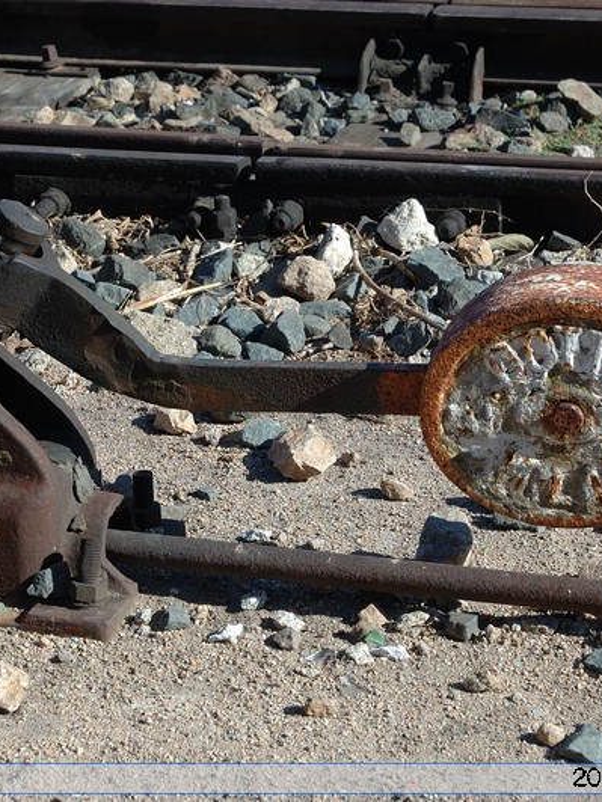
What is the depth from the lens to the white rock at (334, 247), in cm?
597.3
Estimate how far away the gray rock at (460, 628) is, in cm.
389.5
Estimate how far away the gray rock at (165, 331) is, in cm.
546.5
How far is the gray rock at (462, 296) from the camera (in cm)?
563.7
